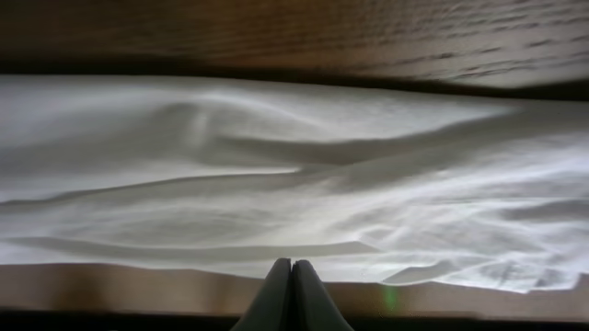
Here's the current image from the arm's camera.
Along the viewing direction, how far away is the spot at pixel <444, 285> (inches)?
Approximately 10.2 inches.
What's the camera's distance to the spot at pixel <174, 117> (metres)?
About 0.127 metres from the camera.
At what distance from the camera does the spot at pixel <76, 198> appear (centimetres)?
The spot at pixel <76, 198> sits about 16.8 centimetres away.
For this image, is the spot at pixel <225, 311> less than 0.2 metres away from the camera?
Nope
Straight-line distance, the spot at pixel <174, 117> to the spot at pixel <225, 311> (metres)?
Just about 0.312 metres.
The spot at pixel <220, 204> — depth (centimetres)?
The spot at pixel <220, 204> sits about 16.3 centimetres away.
